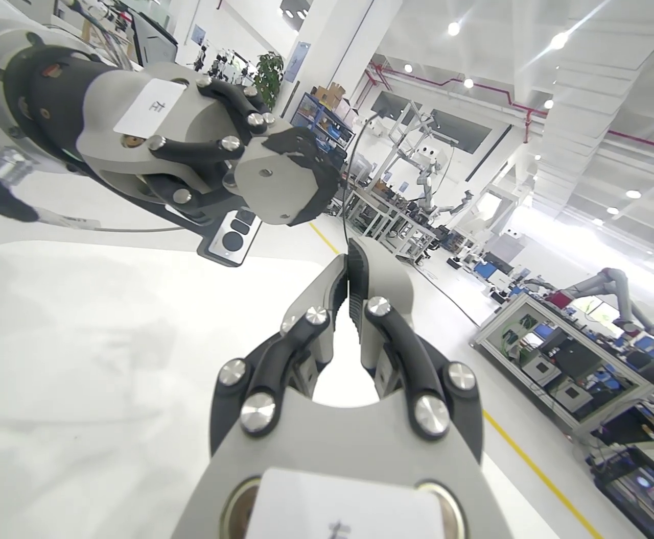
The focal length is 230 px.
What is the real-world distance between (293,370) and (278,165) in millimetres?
85

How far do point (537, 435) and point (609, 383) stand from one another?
1.092 metres

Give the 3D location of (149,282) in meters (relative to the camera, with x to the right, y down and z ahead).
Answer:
(-0.296, 0.046, 0.342)

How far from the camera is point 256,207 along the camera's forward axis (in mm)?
130

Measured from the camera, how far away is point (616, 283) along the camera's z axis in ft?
8.326

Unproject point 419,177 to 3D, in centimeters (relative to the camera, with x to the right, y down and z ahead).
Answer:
(122.2, -125.2, 382.2)

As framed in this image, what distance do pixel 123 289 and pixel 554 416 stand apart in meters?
3.815

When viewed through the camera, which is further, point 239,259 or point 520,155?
point 520,155

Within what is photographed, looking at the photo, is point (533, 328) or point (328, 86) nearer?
point (533, 328)

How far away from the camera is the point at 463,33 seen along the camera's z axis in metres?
4.271

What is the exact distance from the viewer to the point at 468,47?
4.410 m

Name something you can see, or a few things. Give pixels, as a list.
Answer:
- black zip tie [345,219]

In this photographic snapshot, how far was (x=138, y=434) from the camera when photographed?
0.211m

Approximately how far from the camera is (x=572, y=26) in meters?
2.988

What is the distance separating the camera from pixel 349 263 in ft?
0.377

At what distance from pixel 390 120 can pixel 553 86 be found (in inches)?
131.87

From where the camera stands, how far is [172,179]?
0.381 ft
